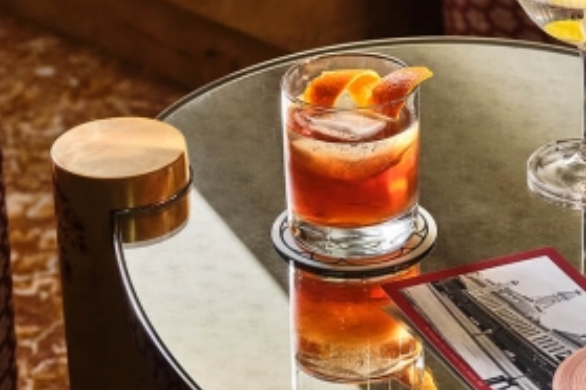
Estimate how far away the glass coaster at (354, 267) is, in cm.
95.7
